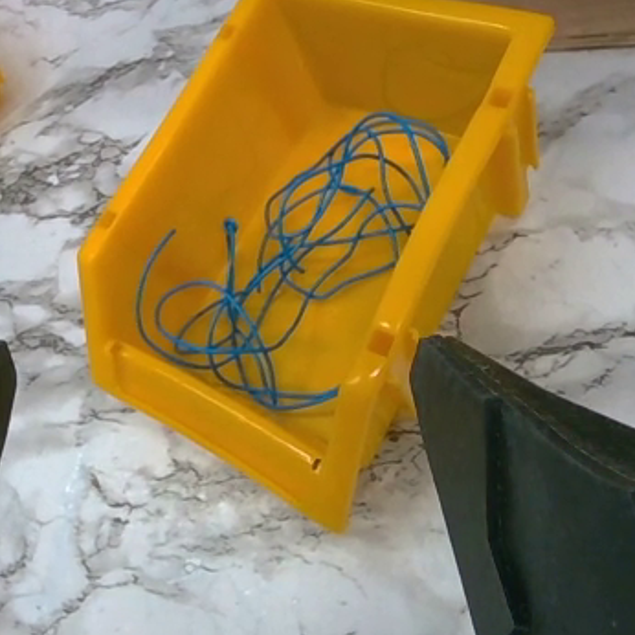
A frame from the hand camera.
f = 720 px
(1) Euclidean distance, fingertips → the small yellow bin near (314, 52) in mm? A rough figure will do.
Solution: Roughly 193 mm.
